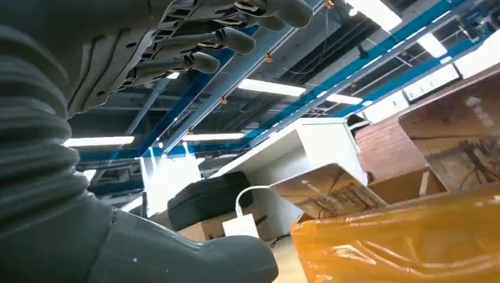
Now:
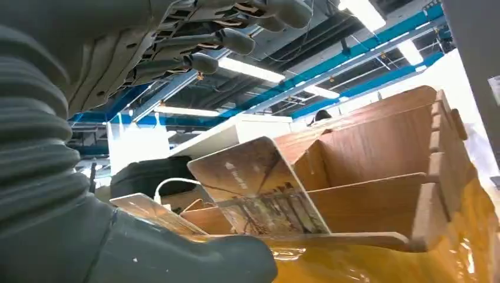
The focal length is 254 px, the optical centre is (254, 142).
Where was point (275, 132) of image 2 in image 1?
[333, 134]
